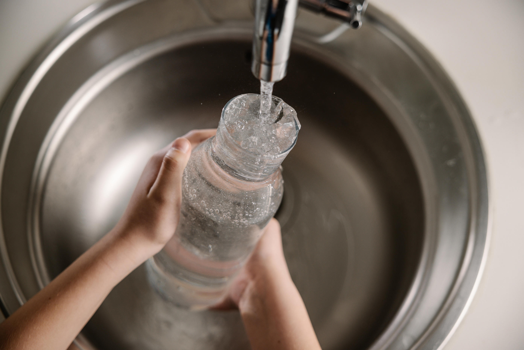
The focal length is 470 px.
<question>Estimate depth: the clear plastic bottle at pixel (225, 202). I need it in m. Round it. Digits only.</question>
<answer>0.34</answer>
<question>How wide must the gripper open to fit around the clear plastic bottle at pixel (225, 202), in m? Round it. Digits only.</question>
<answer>0.07</answer>
